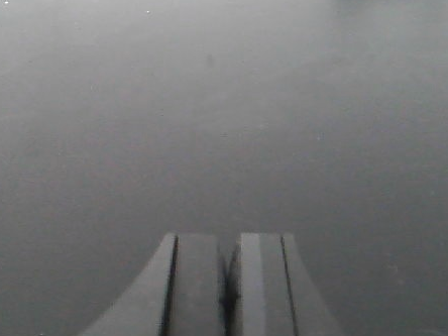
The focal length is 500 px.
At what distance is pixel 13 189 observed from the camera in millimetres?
374

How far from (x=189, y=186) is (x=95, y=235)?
2.95 inches

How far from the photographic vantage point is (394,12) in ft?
1.973

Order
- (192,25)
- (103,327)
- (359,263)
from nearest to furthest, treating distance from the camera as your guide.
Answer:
1. (103,327)
2. (359,263)
3. (192,25)

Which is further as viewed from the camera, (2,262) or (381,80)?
(381,80)

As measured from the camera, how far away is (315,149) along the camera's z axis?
387 mm

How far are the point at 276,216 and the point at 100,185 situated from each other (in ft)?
0.443

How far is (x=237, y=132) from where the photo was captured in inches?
16.31

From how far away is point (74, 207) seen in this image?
0.354m

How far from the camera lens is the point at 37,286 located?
0.299m

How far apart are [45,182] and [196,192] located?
11.9 cm

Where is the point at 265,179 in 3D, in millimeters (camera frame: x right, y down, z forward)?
(30, 9, 362)

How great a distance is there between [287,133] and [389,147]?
0.268 ft

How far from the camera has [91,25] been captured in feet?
2.085

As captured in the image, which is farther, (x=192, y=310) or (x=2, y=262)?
(x=2, y=262)

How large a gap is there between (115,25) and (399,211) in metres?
0.451

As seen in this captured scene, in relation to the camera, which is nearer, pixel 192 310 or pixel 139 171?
pixel 192 310

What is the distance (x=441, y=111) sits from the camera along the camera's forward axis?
1.362ft

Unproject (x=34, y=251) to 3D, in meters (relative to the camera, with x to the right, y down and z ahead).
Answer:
(-0.118, 0.051, 0.317)

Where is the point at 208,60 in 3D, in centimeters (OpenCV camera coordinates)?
(-1.7, -11.6, 53.4)

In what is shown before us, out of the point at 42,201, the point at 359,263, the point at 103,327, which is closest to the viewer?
the point at 103,327

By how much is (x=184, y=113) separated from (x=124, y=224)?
141mm

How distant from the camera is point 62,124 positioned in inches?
17.83
